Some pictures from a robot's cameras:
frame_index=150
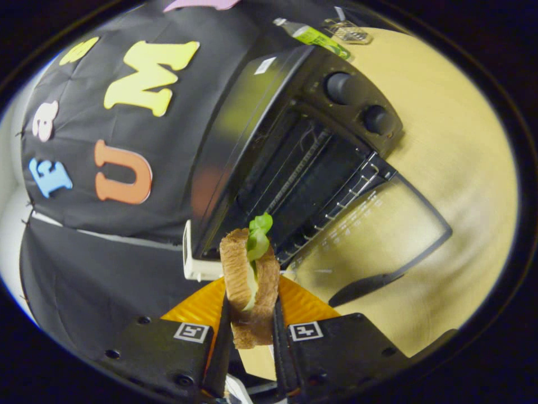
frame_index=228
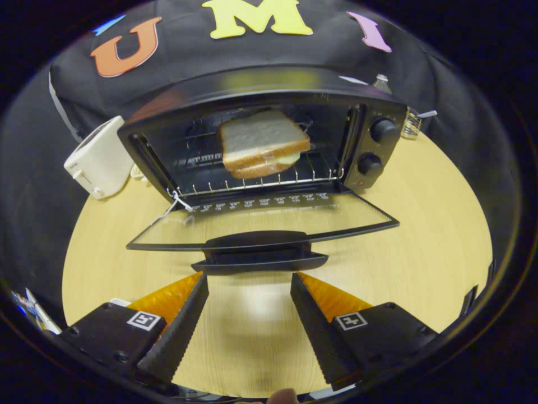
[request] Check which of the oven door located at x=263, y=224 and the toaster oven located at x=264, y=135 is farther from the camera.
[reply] The oven door is further away.
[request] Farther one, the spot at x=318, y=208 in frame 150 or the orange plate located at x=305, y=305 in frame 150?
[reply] Farther: the spot at x=318, y=208 in frame 150
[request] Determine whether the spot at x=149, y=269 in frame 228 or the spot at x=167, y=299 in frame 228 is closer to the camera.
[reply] The closer one is the spot at x=167, y=299 in frame 228.
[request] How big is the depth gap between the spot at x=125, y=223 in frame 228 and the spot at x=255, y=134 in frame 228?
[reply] The spot at x=125, y=223 in frame 228 is 0.041m farther back.
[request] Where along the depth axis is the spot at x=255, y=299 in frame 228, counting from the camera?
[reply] That's 0.179m.
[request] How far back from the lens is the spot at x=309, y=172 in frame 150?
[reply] Roughly 0.306m from the viewpoint.
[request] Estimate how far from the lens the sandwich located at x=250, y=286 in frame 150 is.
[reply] 0.098m from the camera.
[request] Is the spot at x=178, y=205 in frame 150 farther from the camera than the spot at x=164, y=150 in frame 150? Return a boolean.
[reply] True
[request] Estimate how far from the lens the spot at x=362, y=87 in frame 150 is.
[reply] I'd say 0.112m.
